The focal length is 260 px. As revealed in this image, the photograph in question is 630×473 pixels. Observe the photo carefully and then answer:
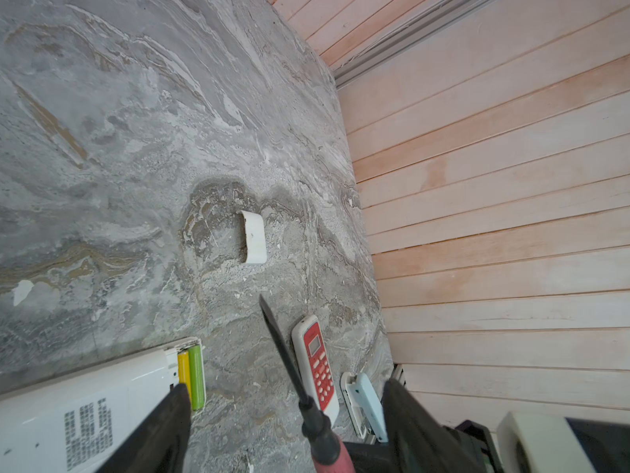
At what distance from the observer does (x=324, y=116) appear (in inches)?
22.35

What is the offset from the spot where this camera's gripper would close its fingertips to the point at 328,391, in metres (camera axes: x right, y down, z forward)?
(0.028, 0.136, 0.253)

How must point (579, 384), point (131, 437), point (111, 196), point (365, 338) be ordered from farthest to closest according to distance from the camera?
point (579, 384), point (365, 338), point (111, 196), point (131, 437)

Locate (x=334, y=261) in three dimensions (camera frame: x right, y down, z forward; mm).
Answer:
(31, 43, 473)

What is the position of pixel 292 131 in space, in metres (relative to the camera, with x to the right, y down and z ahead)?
(-0.039, -0.156, 0.427)

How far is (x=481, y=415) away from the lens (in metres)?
0.656

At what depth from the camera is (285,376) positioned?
29.9 centimetres

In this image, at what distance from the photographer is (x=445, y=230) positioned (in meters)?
0.663

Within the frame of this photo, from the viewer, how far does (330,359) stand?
1.317 feet

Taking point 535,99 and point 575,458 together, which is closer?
point 575,458

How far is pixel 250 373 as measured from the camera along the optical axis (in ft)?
0.831

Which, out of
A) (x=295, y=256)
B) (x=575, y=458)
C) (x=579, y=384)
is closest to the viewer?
(x=575, y=458)

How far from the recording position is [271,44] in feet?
1.384

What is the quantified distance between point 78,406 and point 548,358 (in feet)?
2.567

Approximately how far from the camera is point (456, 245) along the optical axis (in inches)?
25.76

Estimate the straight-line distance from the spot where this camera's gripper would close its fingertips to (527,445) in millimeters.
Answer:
114

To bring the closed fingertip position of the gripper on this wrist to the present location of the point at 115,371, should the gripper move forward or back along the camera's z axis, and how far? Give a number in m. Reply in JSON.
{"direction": "forward", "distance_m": 0.051}

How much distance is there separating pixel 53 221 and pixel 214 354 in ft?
0.486

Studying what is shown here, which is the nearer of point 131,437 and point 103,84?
point 131,437

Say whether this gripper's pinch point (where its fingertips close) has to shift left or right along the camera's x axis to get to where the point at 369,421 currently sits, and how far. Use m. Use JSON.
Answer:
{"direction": "right", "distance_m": 0.093}

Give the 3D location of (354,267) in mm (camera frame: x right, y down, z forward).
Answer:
(78, 62, 558)

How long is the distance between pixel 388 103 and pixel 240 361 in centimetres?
66.3

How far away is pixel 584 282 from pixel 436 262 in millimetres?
251

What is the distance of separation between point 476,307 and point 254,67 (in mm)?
647

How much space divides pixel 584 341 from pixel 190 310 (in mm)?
738

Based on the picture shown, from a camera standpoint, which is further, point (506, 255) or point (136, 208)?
point (506, 255)

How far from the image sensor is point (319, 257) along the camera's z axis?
0.431m
